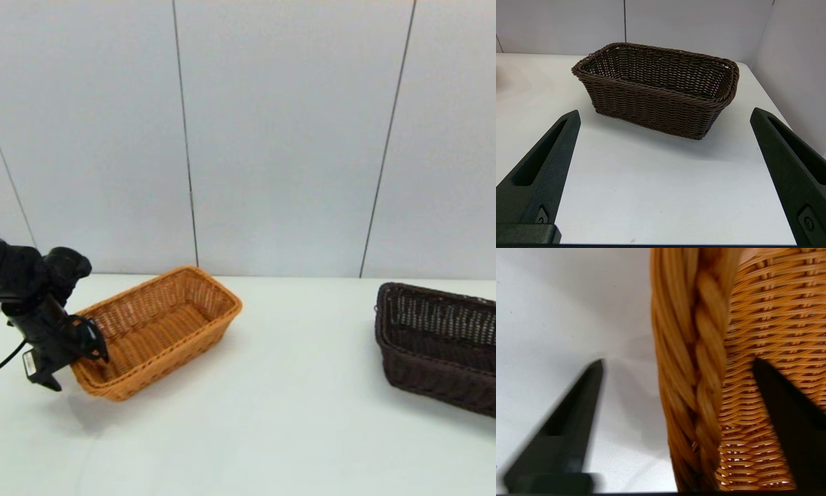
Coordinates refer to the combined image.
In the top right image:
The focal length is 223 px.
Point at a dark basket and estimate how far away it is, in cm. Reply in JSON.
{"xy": [657, 79], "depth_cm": 51.6}
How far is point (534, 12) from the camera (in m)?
0.626
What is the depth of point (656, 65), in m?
0.499
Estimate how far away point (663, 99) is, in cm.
34.3
